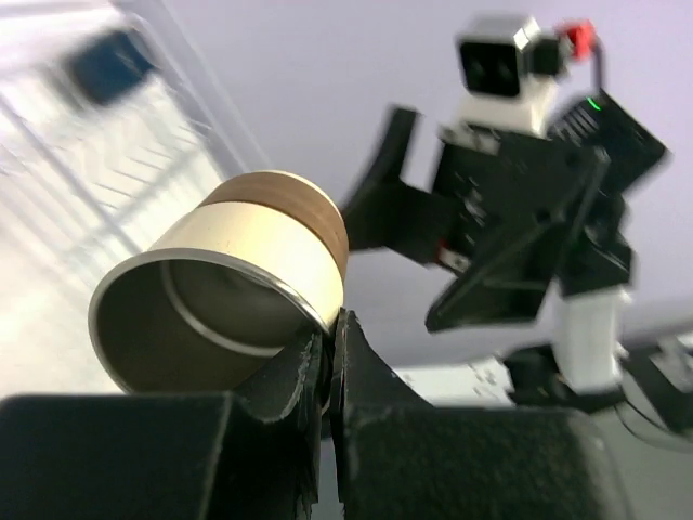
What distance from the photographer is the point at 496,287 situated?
21.9 cm

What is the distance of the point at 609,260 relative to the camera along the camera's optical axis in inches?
12.75

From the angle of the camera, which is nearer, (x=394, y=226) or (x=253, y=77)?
(x=394, y=226)

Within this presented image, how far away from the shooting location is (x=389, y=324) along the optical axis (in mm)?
896

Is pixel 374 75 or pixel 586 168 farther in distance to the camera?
pixel 374 75

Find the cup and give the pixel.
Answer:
(243,276)

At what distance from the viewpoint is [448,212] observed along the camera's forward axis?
10.89 inches

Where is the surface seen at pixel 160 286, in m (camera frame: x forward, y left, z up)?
(0.151, 0.069, -0.008)

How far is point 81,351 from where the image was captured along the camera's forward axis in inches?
15.60

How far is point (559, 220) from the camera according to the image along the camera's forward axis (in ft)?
0.702

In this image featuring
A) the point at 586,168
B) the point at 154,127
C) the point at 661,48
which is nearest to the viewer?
the point at 586,168

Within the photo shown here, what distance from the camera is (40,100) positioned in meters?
0.442

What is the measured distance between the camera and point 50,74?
1.512 ft

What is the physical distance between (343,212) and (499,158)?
98 mm

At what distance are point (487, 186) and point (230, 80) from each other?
0.549 m

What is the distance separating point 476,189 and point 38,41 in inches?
19.97

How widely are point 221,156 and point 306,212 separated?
2.090 feet

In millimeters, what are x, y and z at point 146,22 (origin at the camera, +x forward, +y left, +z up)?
(614, 304, 355)
